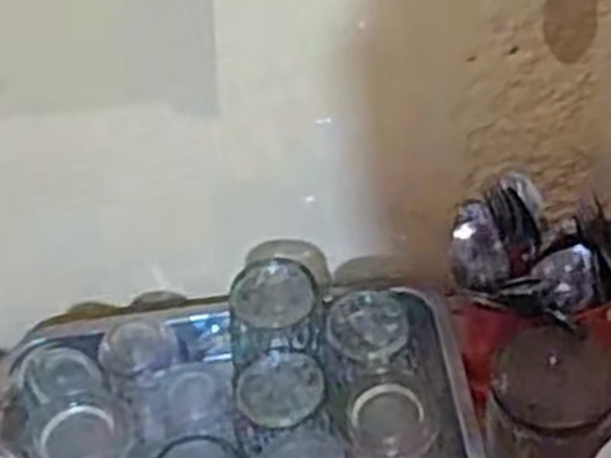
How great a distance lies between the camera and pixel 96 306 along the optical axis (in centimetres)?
85.9

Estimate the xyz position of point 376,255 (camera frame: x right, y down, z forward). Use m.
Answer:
(0.056, 0.021, 0.814)

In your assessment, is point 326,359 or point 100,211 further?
point 100,211

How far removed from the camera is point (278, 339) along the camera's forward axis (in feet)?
2.33

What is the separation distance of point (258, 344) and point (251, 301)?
0.03 metres

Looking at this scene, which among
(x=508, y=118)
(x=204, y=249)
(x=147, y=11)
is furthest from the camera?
(x=204, y=249)

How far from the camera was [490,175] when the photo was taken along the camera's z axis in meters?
0.76

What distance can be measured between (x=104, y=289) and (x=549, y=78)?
0.39 metres

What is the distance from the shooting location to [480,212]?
71.7 cm

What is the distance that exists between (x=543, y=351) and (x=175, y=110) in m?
0.29

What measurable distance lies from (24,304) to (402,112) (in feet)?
1.17

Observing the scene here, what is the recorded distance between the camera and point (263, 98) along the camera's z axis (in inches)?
27.82

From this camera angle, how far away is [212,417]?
712mm

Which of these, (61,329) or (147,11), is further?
(61,329)

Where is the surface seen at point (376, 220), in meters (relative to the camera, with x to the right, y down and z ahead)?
(0.054, -0.006, 0.787)

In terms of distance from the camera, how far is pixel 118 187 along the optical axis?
77.4cm

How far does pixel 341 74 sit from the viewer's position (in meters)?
0.70

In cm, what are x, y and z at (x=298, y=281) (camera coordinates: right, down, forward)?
(-0.4, 3.7, 73.1)

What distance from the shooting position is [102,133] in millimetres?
737

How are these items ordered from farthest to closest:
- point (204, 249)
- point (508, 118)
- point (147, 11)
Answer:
point (204, 249) > point (508, 118) > point (147, 11)

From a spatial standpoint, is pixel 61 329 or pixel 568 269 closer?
pixel 568 269

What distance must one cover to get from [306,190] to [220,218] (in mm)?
72

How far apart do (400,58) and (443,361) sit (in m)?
0.23
